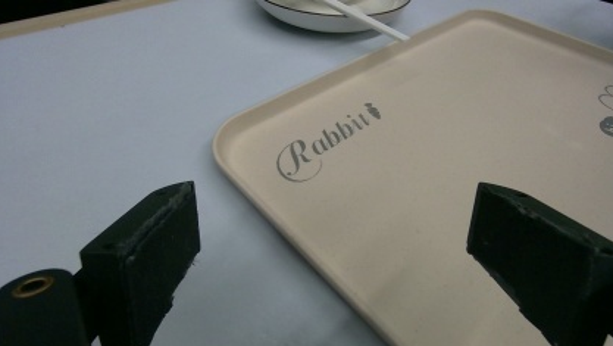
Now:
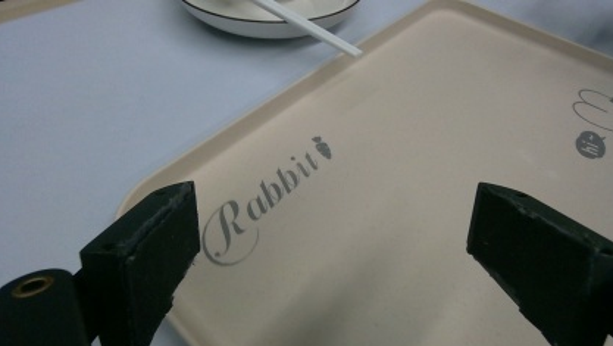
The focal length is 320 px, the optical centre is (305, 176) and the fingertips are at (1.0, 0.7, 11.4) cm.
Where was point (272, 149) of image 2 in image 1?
[331, 109]
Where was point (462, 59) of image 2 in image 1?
[496, 57]
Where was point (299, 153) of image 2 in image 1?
[353, 113]
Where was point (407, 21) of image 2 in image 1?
[449, 24]
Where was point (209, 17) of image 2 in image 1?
[279, 10]
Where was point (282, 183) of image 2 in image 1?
[340, 132]
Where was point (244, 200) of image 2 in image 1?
[310, 141]
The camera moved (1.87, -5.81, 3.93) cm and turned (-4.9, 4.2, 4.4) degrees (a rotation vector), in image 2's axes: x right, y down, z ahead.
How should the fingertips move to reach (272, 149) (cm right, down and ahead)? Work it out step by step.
In image 1: (331, 109)
Lens distortion: small
Without the rotation = (331, 109) rotated by (4.9, -4.2, -4.4) degrees = (301, 79)
Shift in y = 79 - 149 = -70 px
Pixels from centre = 79 - 176 = -97 px
Depth = (focal length · move down - pixels from centre · move ahead) / shift = (320 · (-5.81) - (-97) · 3.93) / (-70) = (-1859.2 - (-381.21)) / (-70) = -1477.99 / (-70) = 21.1 cm
Right of the camera = (x - centre x) · depth / focal length = (272 - 305) · 21.1 / 320 = -2.2 cm
Down from the camera = (y - centre y) · depth / focal length = (149 - 176) · 21.1 / 320 = -1.8 cm
From the fingertips = (right, down, depth) - fingertips = (-2.2, -1.8, 21.1) - (1.0, 0.7, 11.4) = (-3.2, -2.5, 9.7) cm
Between the fingers? no
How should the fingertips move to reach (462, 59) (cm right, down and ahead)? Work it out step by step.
In image 1: (496, 57)
Lens distortion: small
Without the rotation = (496, 57) rotated by (4.9, -4.2, -4.4) degrees = (461, 17)
Shift in y = 17 - 59 = -42 px
Pixels from centre = 17 - 176 = -159 px
Depth = (focal length · move down - pixels from centre · move ahead) / shift = (320 · (-5.81) - (-159) · 3.93) / (-42) = (-1859.2 - (-624.87)) / (-42) = -1234.33 / (-42) = 29.4 cm
Right of the camera = (x - centre x) · depth / focal length = (462 - 305) · 29.4 / 320 = 14.4 cm
Down from the camera = (y - centre y) · depth / focal length = (59 - 176) · 29.4 / 320 = -10.7 cm
From the fingertips = (right, down, depth) - fingertips = (14.4, -10.7, 29.4) - (1.0, 0.7, 11.4) = (13.4, -11.4, 18.0) cm
Between the fingers? no
